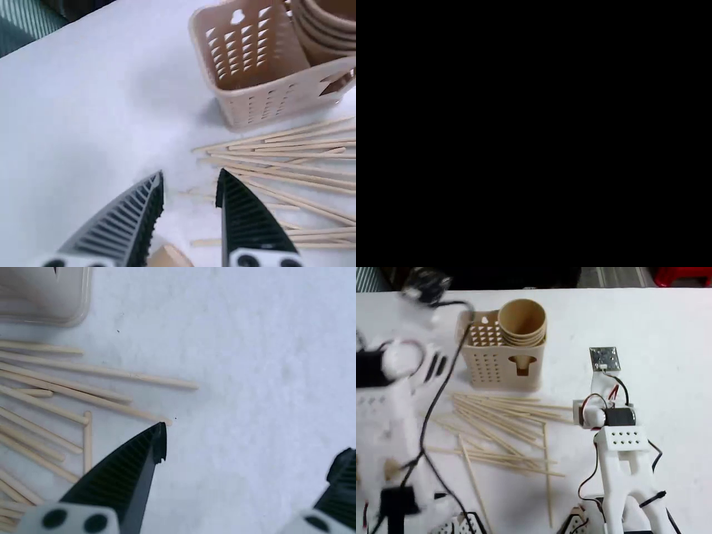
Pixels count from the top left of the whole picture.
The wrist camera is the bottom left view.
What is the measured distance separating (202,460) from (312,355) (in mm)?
115

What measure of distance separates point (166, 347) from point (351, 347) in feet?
0.46

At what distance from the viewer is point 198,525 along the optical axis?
192 mm

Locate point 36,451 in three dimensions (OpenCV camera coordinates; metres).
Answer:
(-0.107, 0.043, 0.197)

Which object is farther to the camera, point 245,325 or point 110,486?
point 245,325

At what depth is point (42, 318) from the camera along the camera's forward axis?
0.624 feet

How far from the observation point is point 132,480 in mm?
89

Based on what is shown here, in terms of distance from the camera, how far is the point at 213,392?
0.19m

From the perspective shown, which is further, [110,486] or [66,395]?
[66,395]

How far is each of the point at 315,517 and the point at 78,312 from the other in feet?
0.62

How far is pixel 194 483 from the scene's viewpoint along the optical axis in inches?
7.60

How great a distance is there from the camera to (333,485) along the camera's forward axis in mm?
88

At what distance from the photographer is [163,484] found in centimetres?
19.4

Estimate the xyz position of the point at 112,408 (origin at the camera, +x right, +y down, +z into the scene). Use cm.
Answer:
(-4.8, 0.9, 19.5)

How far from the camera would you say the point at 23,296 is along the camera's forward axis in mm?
146

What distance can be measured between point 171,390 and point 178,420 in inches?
0.93

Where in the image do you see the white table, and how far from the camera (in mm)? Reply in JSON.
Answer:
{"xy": [267, 350], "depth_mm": 192}
